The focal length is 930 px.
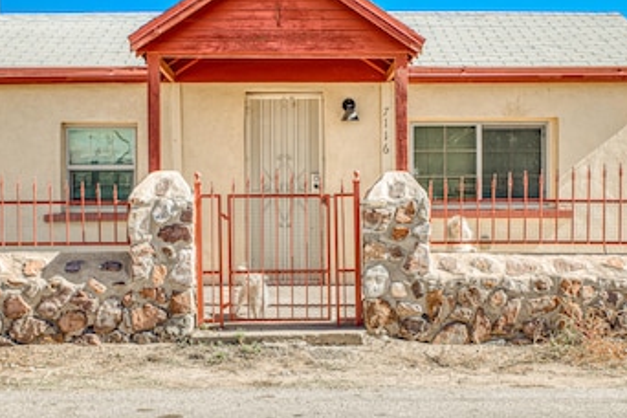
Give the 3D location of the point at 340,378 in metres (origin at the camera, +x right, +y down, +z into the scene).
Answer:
(0.21, 1.34, 7.33)

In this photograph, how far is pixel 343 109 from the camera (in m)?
12.1

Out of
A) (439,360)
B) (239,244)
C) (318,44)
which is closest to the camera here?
(439,360)

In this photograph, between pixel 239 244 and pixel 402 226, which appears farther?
pixel 239 244

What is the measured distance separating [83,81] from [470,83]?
5.16 meters

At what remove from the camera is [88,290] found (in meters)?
8.49

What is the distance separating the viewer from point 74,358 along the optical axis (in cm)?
800

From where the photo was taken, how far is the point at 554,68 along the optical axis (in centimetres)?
1236

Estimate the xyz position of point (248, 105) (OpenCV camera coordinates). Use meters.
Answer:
(-0.86, -1.37, 12.23)

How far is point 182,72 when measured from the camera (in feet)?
38.0

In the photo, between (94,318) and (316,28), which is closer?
(94,318)

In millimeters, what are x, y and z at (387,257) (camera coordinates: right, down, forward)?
(687, 450, 8605)

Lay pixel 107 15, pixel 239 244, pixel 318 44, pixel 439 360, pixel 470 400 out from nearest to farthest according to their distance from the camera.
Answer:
pixel 470 400 → pixel 439 360 → pixel 318 44 → pixel 239 244 → pixel 107 15

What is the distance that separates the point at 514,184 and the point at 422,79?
1896 mm

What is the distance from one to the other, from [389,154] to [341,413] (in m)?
5.91

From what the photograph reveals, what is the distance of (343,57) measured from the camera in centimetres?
1002

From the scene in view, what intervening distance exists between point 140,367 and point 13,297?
1.63m

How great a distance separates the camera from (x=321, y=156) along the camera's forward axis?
12.2m

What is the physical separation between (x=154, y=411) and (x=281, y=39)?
4.98 meters

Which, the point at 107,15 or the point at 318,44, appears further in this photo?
the point at 107,15

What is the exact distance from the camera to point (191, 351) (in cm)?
809

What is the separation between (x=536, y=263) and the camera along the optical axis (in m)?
8.78

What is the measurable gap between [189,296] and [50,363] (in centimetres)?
137
